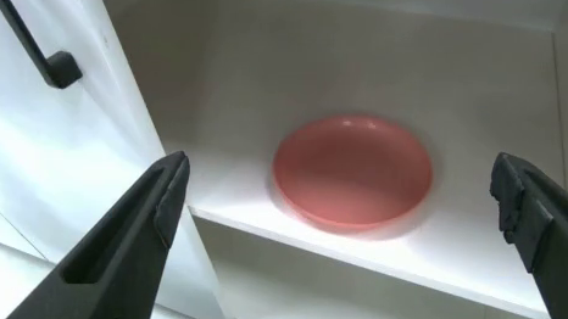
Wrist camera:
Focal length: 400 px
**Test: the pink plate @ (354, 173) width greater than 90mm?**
Yes.

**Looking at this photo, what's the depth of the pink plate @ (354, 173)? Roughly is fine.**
Approximately 0.40m.

